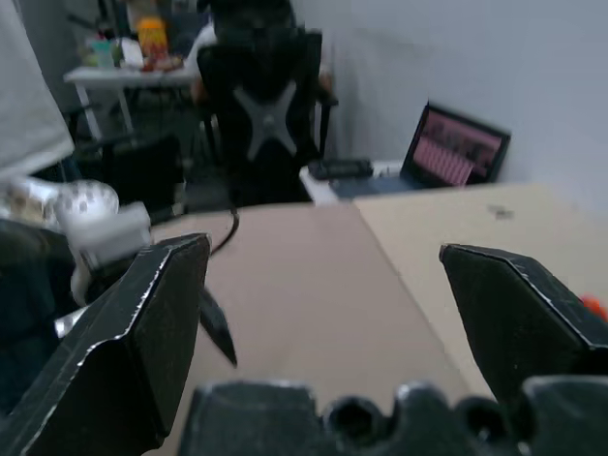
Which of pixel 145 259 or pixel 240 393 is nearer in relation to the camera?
pixel 240 393

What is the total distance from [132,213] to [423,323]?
381 mm

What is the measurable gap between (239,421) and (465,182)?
40.01 inches

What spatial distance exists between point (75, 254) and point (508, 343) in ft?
0.789

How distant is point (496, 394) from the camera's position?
0.077 meters

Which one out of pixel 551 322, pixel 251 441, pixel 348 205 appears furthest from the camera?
pixel 348 205

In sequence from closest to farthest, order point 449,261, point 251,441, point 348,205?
1. point 251,441
2. point 449,261
3. point 348,205

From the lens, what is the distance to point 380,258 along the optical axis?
0.611 m

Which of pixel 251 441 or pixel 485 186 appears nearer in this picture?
pixel 251 441

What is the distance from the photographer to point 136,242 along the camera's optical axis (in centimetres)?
24.1

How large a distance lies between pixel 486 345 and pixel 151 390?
6.7 cm

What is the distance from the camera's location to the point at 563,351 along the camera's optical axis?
0.061 meters

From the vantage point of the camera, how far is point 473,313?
87 mm

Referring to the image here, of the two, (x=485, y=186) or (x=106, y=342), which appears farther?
(x=485, y=186)

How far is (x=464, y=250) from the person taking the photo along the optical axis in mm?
94

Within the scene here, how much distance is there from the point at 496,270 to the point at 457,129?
100.2 cm

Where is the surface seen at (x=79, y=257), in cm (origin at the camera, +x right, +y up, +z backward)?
(-13.7, -1.8, -23.1)

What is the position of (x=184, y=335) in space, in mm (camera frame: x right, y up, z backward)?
(-25, -22, -79)

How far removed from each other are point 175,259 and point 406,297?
0.492 meters

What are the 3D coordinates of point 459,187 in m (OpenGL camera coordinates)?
(0.400, 0.105, -0.986)

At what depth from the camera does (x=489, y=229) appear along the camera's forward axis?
69.9 cm

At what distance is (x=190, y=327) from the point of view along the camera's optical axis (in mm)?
83

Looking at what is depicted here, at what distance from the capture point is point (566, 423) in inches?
1.96
